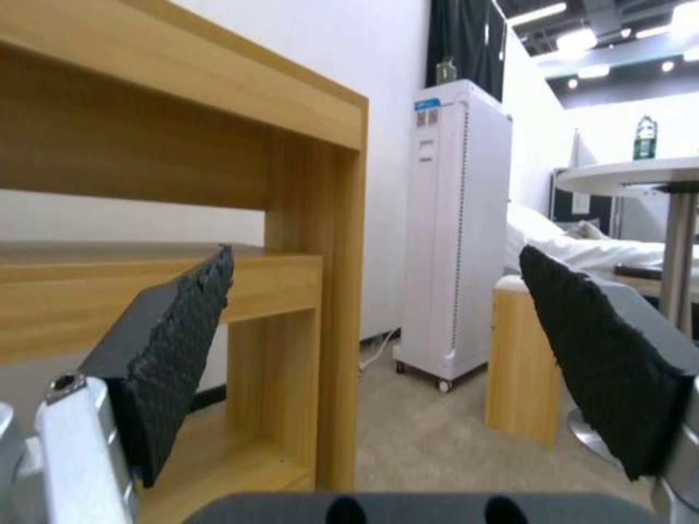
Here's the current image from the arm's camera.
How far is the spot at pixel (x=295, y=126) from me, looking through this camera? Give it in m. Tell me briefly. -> Its depth is about 0.74 m.
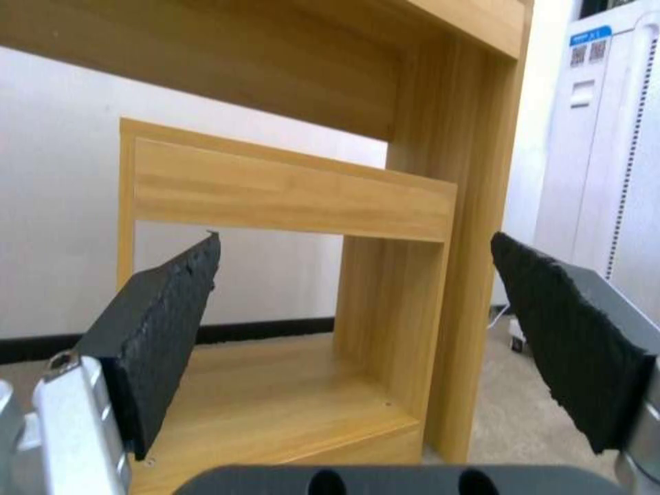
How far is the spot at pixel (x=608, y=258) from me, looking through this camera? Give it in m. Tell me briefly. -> Its depth is about 1.16 m.
